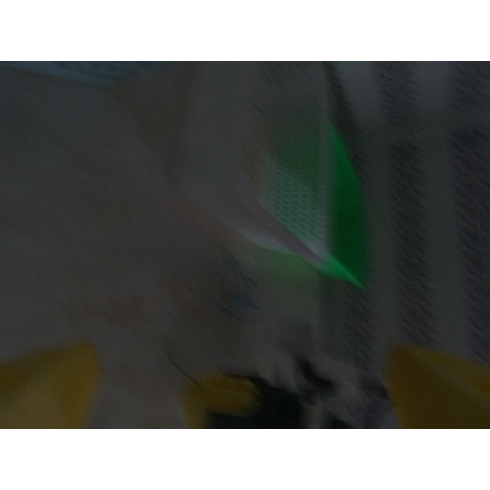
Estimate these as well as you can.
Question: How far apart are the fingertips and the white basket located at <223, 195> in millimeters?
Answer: Around 200mm to the white basket located at <223, 195>.

